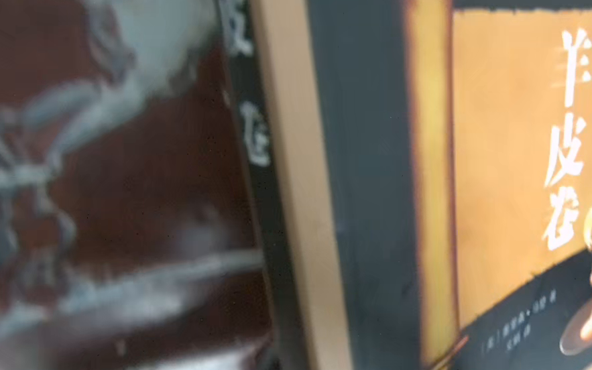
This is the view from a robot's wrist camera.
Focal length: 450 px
Compute the depth of the surface at [354, 65] in camera coordinates. [inches] Number only. -> 2.7
Quick one: depth of the surface at [202, 329] in inches? Number only. -> 4.4
Tell me the distance from the camera to the surface at [285, 149]. [inches] Number only. -> 2.6
Which one is more in the foreground, the surface at [417, 31] or the surface at [37, 350]? -> surface at [417, 31]
What's the 3D distance the surface at [202, 329] to the surface at [80, 106] in inches? Number only. -> 2.0
How far does the surface at [105, 310] lie from the point of view of this shot in inches? Number only. -> 4.1
I'd like the distance from the camera to the surface at [80, 106]. [inches] Number only. -> 3.6
